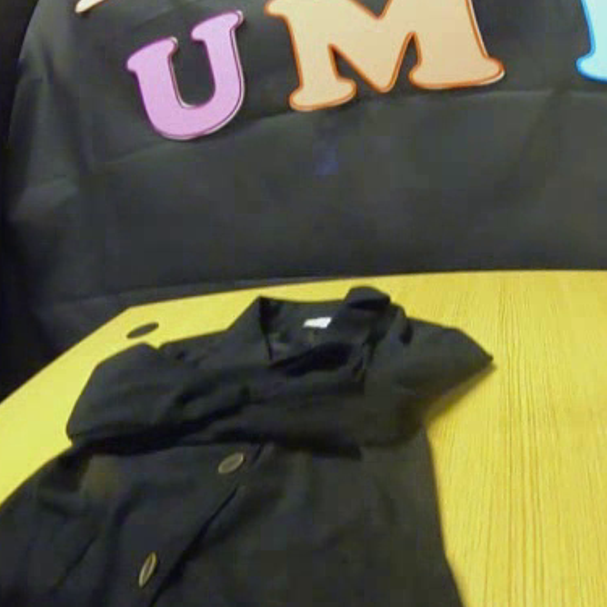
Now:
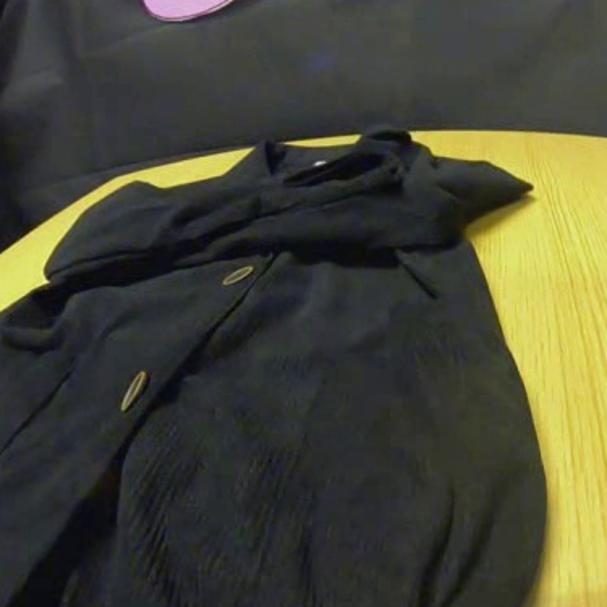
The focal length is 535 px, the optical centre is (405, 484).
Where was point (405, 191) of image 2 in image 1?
[367, 390]
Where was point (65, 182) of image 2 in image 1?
[85, 301]
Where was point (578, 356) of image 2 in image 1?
[501, 545]
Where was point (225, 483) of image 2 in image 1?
out of view
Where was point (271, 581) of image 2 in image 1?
out of view
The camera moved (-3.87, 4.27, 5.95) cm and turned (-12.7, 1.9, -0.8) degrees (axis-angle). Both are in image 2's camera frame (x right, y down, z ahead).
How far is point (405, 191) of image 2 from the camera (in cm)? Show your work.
Match in image 1: (367, 390)
Lens distortion: too large to triangulate
Depth ≈ 29.8 cm
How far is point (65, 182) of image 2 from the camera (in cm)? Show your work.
Match in image 1: (85, 301)
Lens distortion: too large to triangulate
Depth ≈ 79.9 cm
